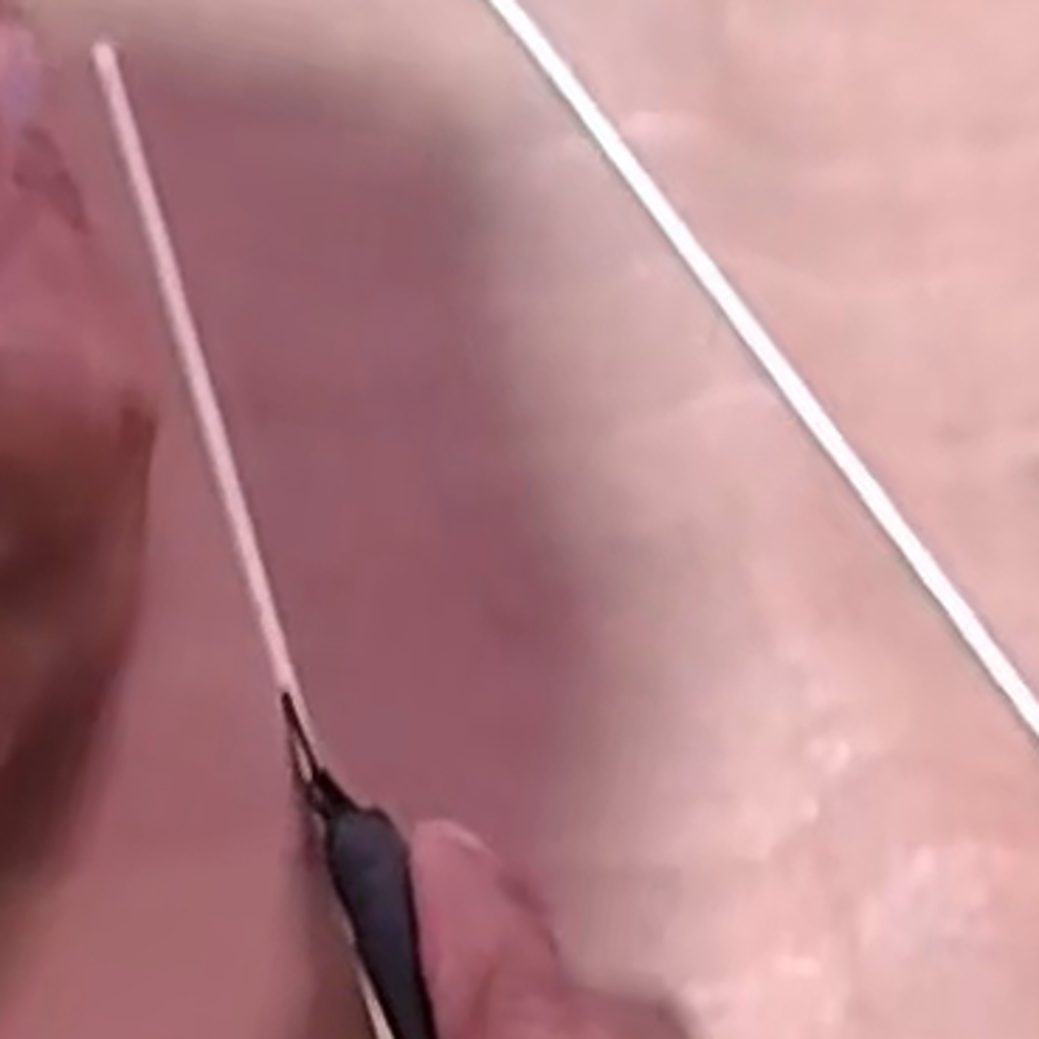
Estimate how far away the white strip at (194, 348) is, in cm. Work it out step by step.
Endpoints: (100, 41), (292, 699)
Physical span ≈ 12.0 cm
Apparent span = √((292 − 100)² + (699 − 41)²) = 685 px
Focal length ≈ 2120 px
Distance = focal length × physical span / apparent span = 2120 × 12.0 / 685 = 37.1 cm
